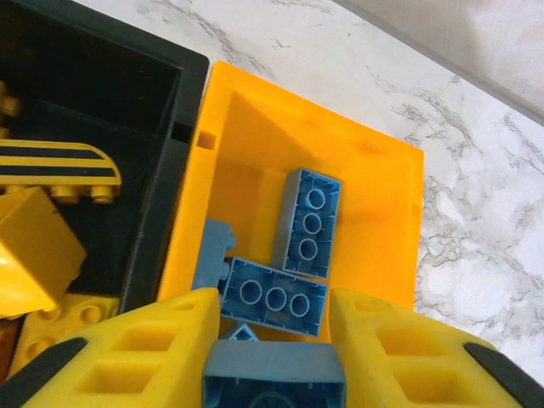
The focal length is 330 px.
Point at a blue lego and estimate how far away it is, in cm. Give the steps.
Position in the image: (304, 233)
Edge pixels: (298, 274), (316, 173)
Apparent size = sqrt((316 - 298)^2 + (274 - 173)^2) = 103 px
Physical size: about 6.2 cm
Depth = focal length * physical size / apparent size = 330 * 6.2 / 103 = 19.9 cm
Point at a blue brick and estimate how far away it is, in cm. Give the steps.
Position in the image: (253, 374)
Edge pixels: (203, 374), (343, 374)
Apparent size = 343 - 203 = 140 px
Physical size: about 3.0 cm
Depth = focal length * physical size / apparent size = 330 * 3.0 / 140 = 7.1 cm
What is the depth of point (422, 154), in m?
0.178
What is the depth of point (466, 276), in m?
0.296
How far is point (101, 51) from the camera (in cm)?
12.3
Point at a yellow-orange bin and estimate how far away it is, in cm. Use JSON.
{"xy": [257, 132], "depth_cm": 16.5}
